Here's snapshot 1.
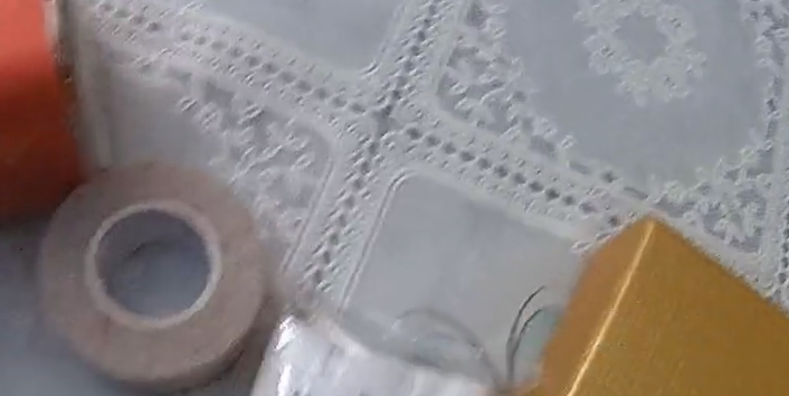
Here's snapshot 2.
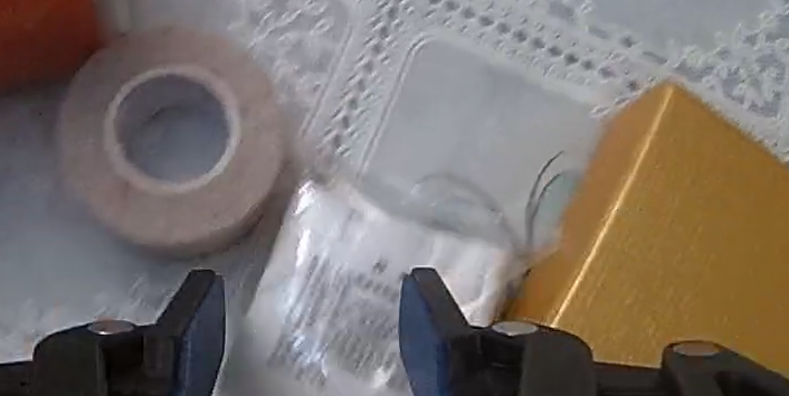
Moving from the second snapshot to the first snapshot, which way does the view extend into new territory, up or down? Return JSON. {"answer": "up"}
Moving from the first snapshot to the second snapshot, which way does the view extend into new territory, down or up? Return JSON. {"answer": "down"}
